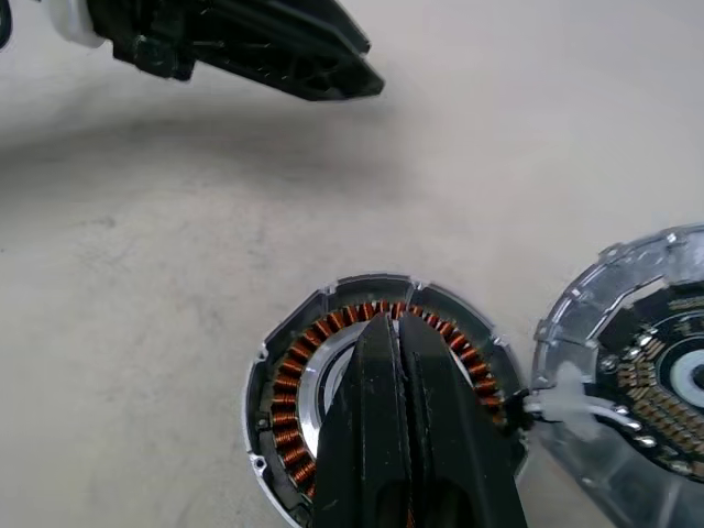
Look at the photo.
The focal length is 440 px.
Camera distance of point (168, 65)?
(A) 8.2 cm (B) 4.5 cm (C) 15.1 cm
(C) 15.1 cm
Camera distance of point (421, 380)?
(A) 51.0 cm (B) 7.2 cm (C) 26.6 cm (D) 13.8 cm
(B) 7.2 cm
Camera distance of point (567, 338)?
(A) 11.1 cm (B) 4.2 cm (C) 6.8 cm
(A) 11.1 cm
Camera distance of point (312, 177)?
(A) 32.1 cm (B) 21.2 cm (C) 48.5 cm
(B) 21.2 cm
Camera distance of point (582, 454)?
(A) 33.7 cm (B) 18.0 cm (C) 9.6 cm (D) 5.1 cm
(C) 9.6 cm
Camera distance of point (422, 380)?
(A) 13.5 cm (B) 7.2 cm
(B) 7.2 cm
